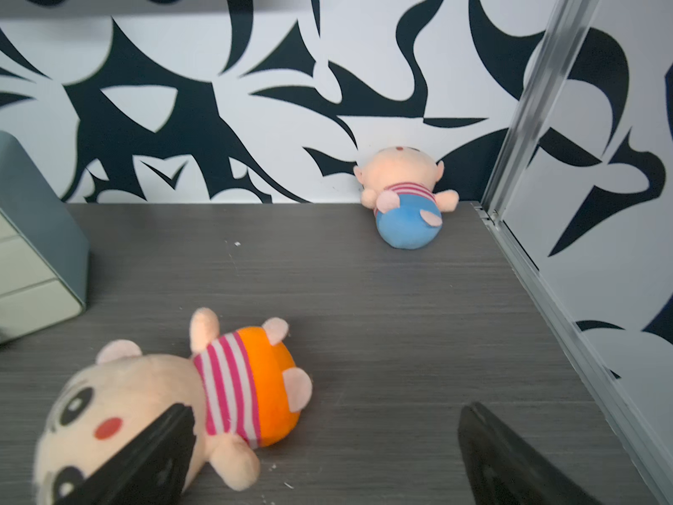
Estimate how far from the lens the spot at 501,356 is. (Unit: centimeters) 30 cm
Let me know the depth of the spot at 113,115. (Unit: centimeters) 45 cm
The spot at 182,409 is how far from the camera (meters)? 0.08 m
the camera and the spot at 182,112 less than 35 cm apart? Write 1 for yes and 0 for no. 0
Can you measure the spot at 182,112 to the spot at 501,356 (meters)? 0.54 m
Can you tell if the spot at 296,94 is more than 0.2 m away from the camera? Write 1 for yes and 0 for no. 1
